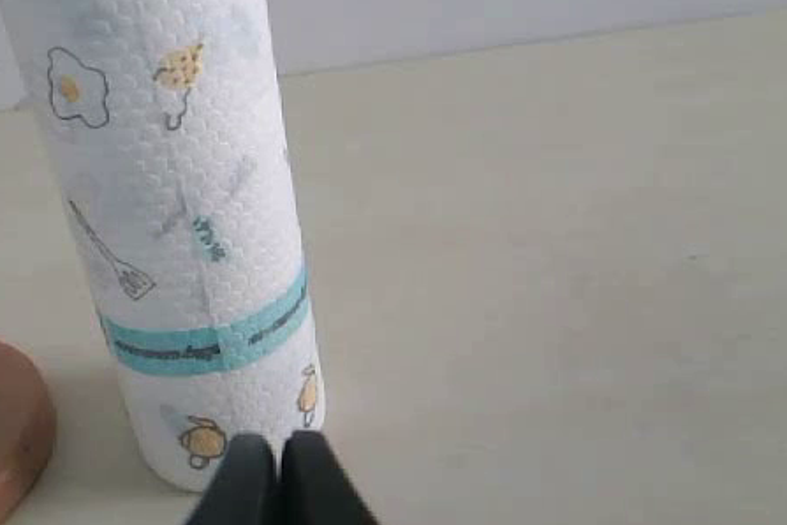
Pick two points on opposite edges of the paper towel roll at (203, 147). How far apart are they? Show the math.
True size ≈ 7.4 cm
Opposite edges: (64, 188), (282, 125)
Apparent size = √((282 − 64)² + (188 − 125)²) = 227 px
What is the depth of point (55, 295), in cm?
48.0
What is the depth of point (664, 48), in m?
0.633
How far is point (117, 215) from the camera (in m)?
0.278
